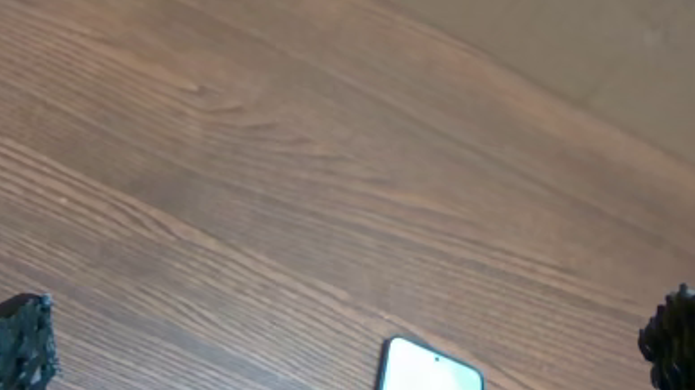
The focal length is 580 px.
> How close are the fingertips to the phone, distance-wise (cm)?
Around 33cm, I'd say.
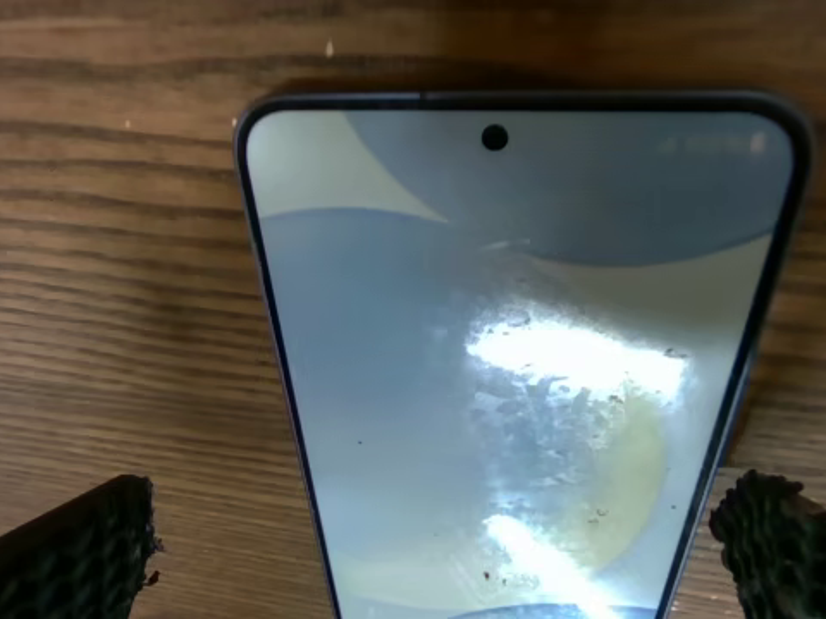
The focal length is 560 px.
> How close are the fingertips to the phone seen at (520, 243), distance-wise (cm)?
Around 5cm, I'd say.
